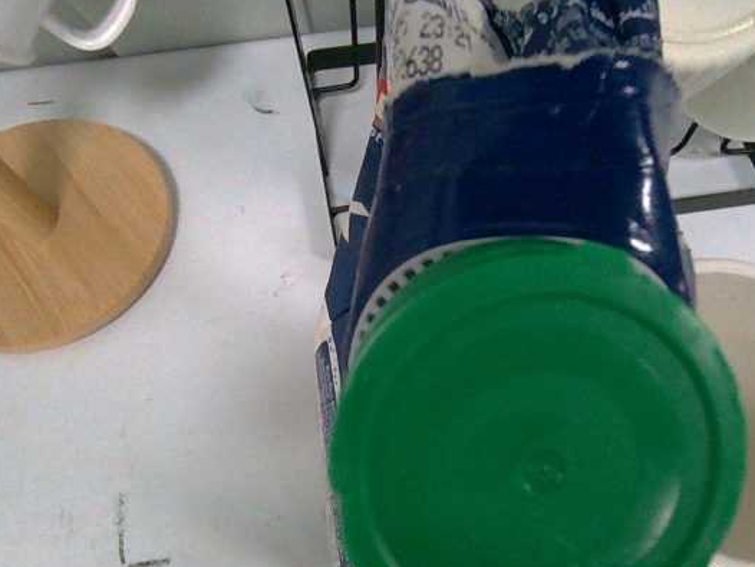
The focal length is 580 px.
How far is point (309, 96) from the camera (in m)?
0.308
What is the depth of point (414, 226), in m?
0.062
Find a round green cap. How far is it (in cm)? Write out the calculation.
Location: (538, 447)
Opposite edges: (330, 457), (744, 457)
Span in the image = 744 - 330 = 414 px
Physical span: about 4.1 cm
Depth = focal length * physical span / span in the image = 580 * 4.1 / 414 = 5.7 cm
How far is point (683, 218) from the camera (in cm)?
28.8
